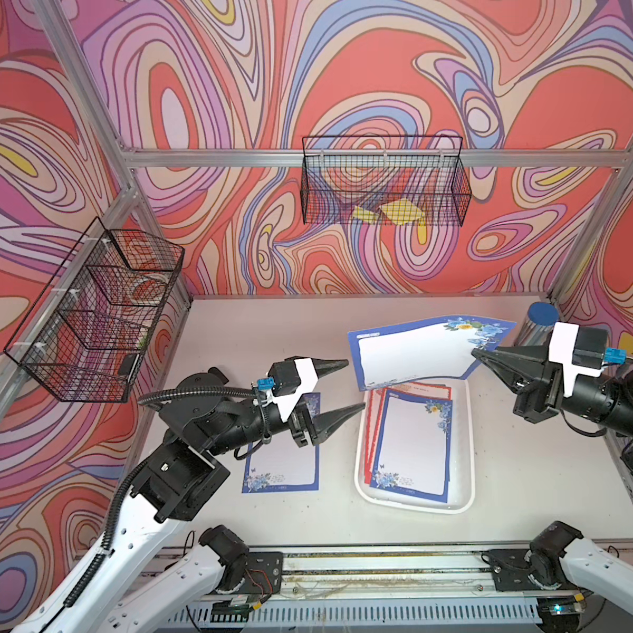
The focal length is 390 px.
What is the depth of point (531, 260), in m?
1.179
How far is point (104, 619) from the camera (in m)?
0.419
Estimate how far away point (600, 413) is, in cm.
44.2
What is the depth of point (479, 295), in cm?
125.3
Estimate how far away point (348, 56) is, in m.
0.787
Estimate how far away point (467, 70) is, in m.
0.807
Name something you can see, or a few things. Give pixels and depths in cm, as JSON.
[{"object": "aluminium frame rail", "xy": [131, 157], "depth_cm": 89.0}, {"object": "yellow sticky note", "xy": [400, 211], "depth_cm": 92.6}]
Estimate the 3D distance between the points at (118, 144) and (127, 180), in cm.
8.8
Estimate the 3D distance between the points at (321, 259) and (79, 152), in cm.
61.3
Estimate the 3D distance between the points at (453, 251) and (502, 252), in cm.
15.0
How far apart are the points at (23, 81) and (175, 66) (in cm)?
26.3
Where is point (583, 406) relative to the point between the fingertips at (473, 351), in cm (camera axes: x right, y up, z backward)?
10.9, -6.0, 4.5
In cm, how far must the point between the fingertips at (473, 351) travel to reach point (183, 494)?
37.7
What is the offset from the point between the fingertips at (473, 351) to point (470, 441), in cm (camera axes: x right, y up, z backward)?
10.8, -21.7, -37.3
